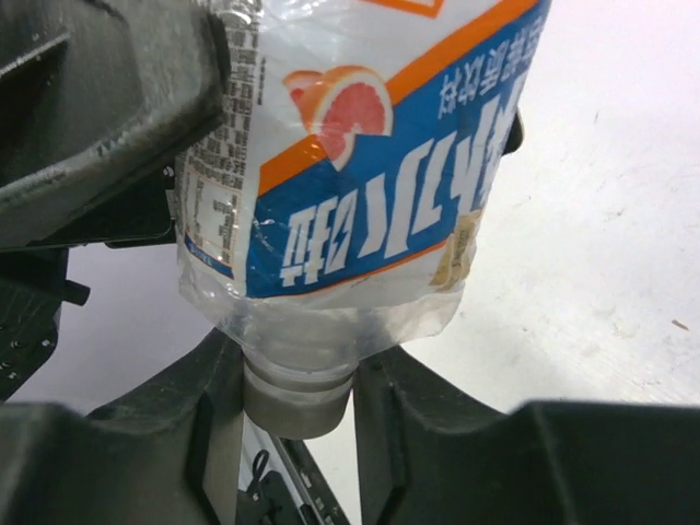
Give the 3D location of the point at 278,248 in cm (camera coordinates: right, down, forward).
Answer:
(-1.3, -0.2, 8.3)

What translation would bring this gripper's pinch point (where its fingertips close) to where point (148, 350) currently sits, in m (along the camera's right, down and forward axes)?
(-0.261, 0.103, 0.479)

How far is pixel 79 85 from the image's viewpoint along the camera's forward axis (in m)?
0.073

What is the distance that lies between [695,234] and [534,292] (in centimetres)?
14.0

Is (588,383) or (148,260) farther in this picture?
(148,260)

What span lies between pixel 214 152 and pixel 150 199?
59 millimetres

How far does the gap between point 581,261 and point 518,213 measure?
0.096 meters

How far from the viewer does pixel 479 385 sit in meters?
0.485

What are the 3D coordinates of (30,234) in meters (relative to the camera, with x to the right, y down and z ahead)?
(-0.062, -0.005, 0.087)

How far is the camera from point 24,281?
0.649 feet

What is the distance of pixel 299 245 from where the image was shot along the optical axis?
0.083 m

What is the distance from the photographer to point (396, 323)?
10.0 centimetres

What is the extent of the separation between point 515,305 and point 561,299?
44mm

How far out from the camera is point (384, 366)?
0.099m

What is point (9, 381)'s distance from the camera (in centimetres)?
21.9

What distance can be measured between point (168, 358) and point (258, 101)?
64.7 centimetres

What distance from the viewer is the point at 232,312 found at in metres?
0.092

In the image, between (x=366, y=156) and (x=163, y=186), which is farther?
(x=163, y=186)

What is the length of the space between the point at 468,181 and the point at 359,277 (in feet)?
0.087

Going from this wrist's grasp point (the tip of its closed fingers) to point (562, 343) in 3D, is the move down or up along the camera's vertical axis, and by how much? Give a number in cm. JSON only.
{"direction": "down", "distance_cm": 5.8}

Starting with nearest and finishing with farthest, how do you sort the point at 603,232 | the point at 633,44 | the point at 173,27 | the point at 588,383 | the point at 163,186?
1. the point at 173,27
2. the point at 163,186
3. the point at 588,383
4. the point at 603,232
5. the point at 633,44

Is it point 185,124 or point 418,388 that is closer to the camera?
point 185,124

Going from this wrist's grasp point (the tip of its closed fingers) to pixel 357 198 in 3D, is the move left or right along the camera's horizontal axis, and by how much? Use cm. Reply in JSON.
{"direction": "right", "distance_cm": 1.7}

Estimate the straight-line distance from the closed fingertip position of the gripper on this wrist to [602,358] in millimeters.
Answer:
372

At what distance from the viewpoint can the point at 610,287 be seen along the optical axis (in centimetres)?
45.4

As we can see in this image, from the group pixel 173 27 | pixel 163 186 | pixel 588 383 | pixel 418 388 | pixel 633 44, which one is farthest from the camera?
pixel 633 44

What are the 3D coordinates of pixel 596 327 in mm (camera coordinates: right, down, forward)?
(221, 59, 446)
